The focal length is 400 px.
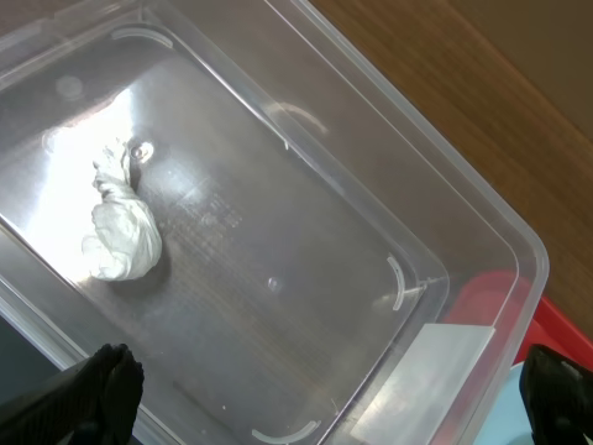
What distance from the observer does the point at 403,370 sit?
235 millimetres

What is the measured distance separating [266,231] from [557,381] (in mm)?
213

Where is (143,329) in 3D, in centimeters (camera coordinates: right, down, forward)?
(-8.7, 6.1, 23.8)

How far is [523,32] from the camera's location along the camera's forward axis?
0.37 meters

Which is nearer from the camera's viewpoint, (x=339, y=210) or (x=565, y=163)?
(x=339, y=210)

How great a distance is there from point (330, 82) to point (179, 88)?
116 millimetres

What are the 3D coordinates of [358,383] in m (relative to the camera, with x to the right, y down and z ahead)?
(0.041, 0.105, 0.257)

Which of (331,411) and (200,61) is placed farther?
(200,61)

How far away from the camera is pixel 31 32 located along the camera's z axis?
271mm

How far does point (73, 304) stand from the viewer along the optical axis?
0.23 metres

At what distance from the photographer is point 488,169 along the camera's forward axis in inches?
13.70

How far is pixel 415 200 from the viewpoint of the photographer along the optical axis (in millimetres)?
254

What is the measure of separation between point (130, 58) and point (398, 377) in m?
0.28

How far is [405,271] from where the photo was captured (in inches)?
11.35

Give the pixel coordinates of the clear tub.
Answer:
[455, 265]

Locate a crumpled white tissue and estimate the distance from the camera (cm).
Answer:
[122,235], 21.6 cm

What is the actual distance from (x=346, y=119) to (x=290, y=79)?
0.154ft

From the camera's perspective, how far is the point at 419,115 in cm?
20.7

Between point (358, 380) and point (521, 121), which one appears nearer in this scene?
point (358, 380)
